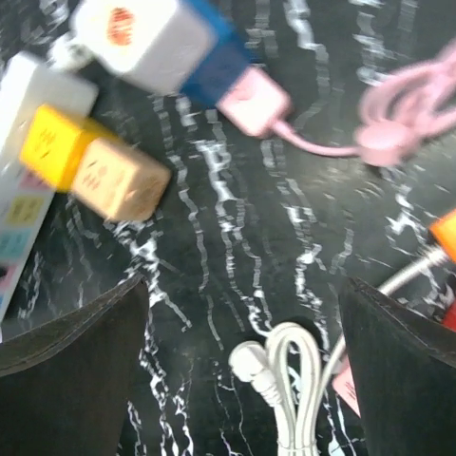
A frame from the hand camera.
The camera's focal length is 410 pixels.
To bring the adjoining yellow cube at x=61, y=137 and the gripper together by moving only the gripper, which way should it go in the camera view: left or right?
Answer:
left
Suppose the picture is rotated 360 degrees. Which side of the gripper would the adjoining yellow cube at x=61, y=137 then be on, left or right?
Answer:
left
